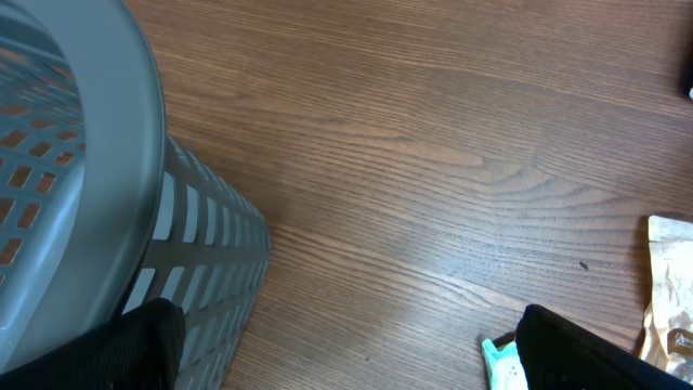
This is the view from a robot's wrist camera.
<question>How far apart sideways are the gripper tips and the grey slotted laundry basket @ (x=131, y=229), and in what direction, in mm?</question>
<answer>50 millimeters to the left</answer>
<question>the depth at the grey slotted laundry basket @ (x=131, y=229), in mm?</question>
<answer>approx. 82 millimeters</answer>
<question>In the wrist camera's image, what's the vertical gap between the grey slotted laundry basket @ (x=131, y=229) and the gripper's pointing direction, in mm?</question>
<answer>29 millimeters up</answer>
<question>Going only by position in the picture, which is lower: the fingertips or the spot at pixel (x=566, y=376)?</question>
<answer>the spot at pixel (x=566, y=376)</answer>
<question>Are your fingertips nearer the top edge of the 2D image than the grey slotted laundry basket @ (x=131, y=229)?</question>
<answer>no</answer>
